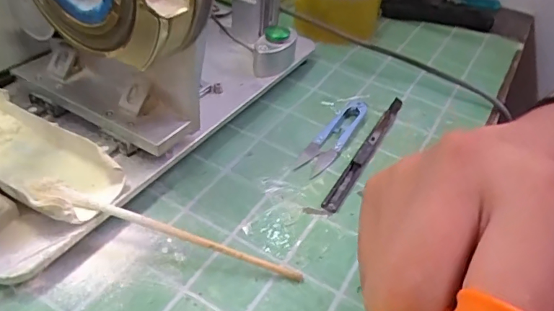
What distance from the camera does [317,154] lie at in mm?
365

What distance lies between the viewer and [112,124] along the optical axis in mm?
309

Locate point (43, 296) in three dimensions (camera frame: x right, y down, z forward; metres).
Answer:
(-0.127, 0.077, 0.254)

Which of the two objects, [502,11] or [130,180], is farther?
[502,11]

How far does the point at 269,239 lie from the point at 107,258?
9.9cm

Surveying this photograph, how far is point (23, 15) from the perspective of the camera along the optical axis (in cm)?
31.5

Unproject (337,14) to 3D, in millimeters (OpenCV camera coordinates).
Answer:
(70, -163, 534)

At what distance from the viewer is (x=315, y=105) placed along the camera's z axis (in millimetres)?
424

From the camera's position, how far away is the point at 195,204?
317mm

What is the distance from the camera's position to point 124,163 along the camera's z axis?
313mm

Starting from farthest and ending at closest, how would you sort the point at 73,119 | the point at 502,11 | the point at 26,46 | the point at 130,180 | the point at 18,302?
the point at 502,11 → the point at 26,46 → the point at 73,119 → the point at 130,180 → the point at 18,302

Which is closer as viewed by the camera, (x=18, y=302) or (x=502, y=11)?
(x=18, y=302)

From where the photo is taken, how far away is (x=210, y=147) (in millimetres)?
361

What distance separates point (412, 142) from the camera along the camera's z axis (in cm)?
39.8

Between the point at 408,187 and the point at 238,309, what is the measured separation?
140mm

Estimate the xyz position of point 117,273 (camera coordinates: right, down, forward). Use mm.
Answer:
(-93, 69, 271)

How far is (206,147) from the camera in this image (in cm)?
35.9

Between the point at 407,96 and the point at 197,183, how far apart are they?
0.225m

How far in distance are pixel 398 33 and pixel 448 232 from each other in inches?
17.99

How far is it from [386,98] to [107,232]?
0.274 metres

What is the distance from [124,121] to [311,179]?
5.44 inches

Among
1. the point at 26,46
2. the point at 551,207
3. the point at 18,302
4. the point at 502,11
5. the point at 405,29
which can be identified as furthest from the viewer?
the point at 502,11

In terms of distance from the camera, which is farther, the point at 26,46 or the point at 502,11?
the point at 502,11
